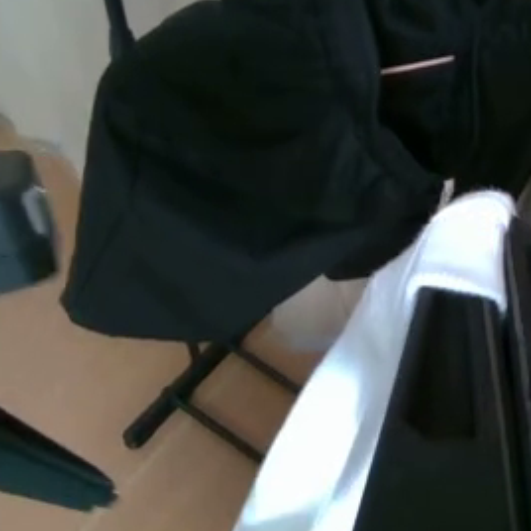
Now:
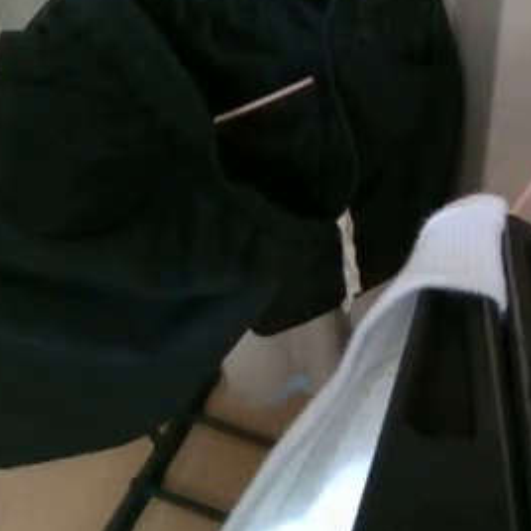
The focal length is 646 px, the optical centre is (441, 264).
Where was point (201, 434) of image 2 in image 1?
[234, 364]
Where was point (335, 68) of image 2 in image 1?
[479, 52]
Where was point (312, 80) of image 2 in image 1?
[453, 58]
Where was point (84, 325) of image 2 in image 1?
[216, 220]
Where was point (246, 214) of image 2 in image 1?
[378, 158]
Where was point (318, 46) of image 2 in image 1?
[467, 32]
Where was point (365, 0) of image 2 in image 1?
[517, 4]
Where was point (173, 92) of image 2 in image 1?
[355, 42]
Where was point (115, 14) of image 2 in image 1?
out of view
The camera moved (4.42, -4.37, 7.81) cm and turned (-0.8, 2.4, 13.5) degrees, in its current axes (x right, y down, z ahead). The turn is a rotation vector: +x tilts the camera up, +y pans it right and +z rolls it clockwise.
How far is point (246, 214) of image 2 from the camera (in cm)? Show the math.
In image 1: (378, 158)
Lens distortion: small
Without the rotation = (378, 158) rotated by (0.8, -2.4, -13.5) degrees = (326, 169)
Disparity in x = 326 - 246 = 80 px
Pixels from centre = 326 - 441 = -115 px
Depth = (focal length * move right - pixels from centre * move ahead) / disparity = (646 * 4.42 - (-115) * 7.81) / 80 = (2855.32 - (-898.15)) / 80 = 3753.47 / 80 = 46.9 cm
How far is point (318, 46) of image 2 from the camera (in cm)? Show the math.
In image 1: (467, 32)
Lens distortion: small
Without the rotation = (467, 32) rotated by (0.8, -2.4, -13.5) degrees = (384, 25)
Disparity in x = 384 - 318 = 66 px
Pixels from centre = 384 - 441 = -57 px
Depth = (focal length * move right - pixels from centre * move ahead) / disparity = (646 * 4.42 - (-57) * 7.81) / 66 = (2855.32 - (-445.17)) / 66 = 3300.49 / 66 = 50.0 cm
